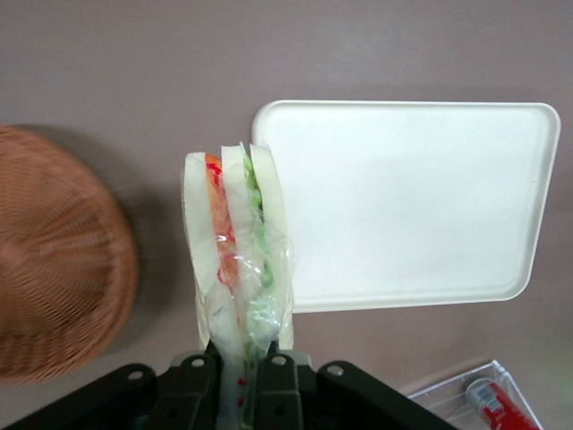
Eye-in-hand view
Operator: Would you say the point at [338, 21] lies more than 0.2 m from where the camera is? Return a boolean.
Robot: true
Operator: Which is further into the scene, the point at [457, 337] or the point at [244, 12]?
Robot: the point at [457, 337]
Operator: Checking: how far is the point at [307, 55] from my camera right now? Measure in m.
Robot: 0.389 m
Operator: what depth is the point at [522, 273] at
Measure in m.
Robot: 0.493 m
Operator: Could you estimate how far the point at [251, 217] is from the camera? Measure in m.
Robot: 0.135 m
